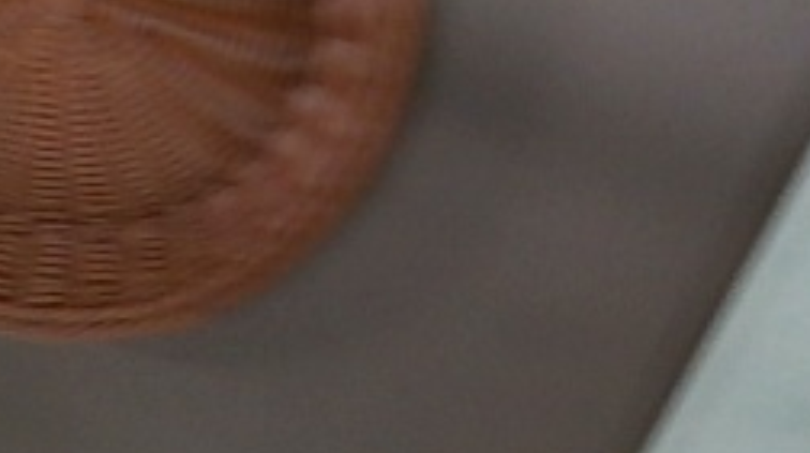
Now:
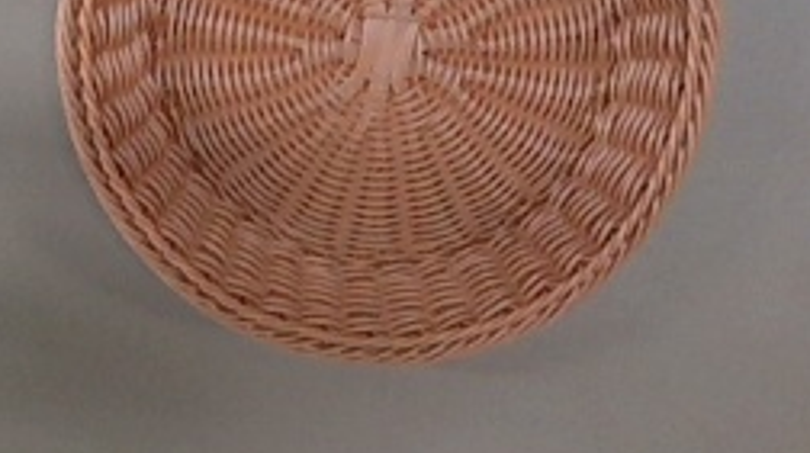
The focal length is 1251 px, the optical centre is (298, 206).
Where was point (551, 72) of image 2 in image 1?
[242, 35]
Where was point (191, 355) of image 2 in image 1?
out of view
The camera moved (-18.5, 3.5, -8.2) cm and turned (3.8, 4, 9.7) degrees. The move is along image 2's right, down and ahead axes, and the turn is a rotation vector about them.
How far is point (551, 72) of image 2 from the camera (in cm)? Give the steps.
Match in image 1: (242, 35)
Lens distortion: small
With the camera's turn undone = (242, 35) rotated by (-3.8, -4, -9.7) degrees = (134, 137)
Disparity in x = 134 - 551 = -417 px
Pixels from centre = 134 - 298 = -164 px
Depth = (focal length × move right - pixels from centre × move ahead) / disparity = (1251 × (-18.5) - (-164) × (-8.2)) / (-417) = (-23143.5 - 1344.8) / (-417) = -24488.3 / (-417) = 58.7 cm
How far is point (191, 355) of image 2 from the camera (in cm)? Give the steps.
Match in image 1: out of view, so can't triangulate
Estimated depth ≈ 65.5 cm
